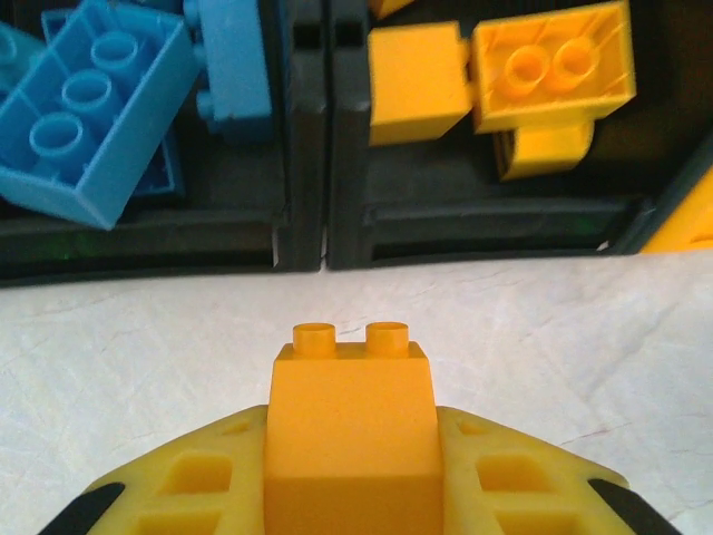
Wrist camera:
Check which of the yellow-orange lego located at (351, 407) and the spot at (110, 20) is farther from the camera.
spot at (110, 20)
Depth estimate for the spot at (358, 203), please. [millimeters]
129
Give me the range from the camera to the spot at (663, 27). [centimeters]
13.9
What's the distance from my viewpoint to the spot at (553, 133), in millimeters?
168
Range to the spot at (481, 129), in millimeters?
160
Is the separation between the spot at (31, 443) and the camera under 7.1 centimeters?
No
